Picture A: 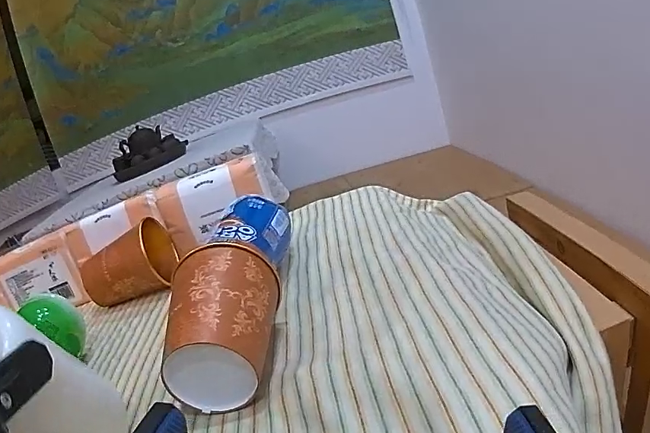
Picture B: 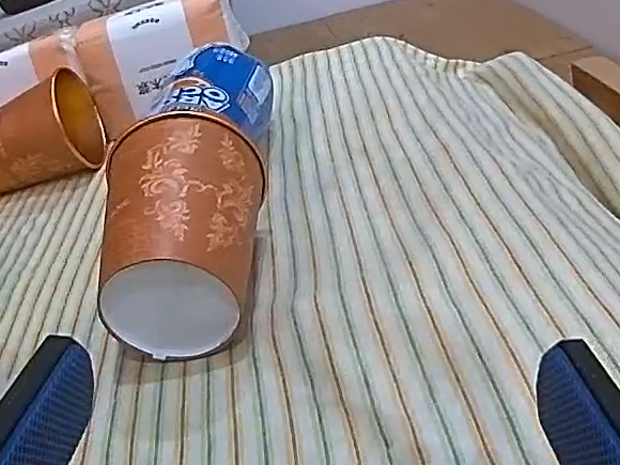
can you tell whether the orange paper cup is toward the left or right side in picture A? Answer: Left.
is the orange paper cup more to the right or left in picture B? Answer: Left.
